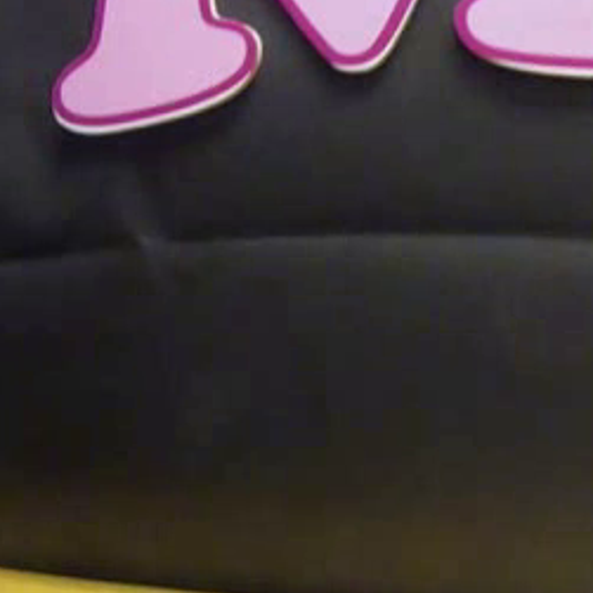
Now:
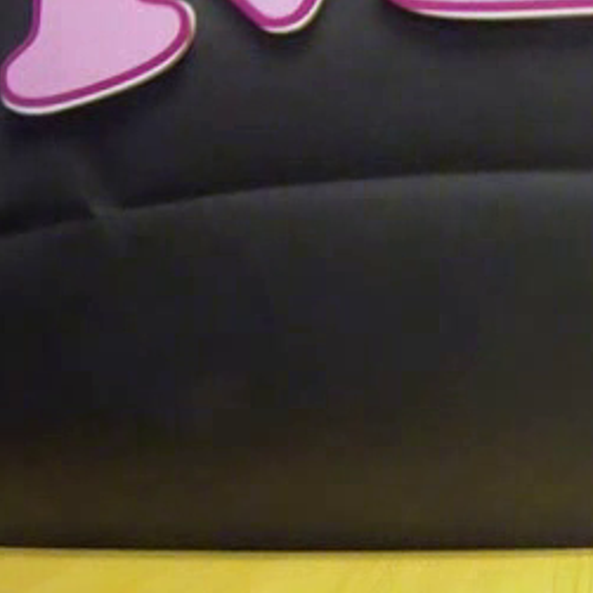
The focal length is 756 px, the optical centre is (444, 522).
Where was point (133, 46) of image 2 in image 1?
[196, 70]
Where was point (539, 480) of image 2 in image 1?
[567, 552]
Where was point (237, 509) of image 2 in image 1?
[255, 556]
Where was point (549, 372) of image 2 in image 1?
[589, 444]
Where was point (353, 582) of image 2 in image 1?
out of view
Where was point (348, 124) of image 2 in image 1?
[409, 172]
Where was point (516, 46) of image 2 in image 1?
[588, 105]
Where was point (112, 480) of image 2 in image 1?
[129, 515]
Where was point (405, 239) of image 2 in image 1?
[456, 297]
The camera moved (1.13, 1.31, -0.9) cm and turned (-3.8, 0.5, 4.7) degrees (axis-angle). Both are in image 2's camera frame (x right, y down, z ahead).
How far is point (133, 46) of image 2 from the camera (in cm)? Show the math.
Same point in image 1: (196, 70)
Lens distortion: too large to triangulate
Depth by eye ≈ 29.8 cm
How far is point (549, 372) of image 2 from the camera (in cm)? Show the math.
Same point in image 1: (589, 444)
Lens distortion: too large to triangulate
Depth by eye ≈ 39.2 cm
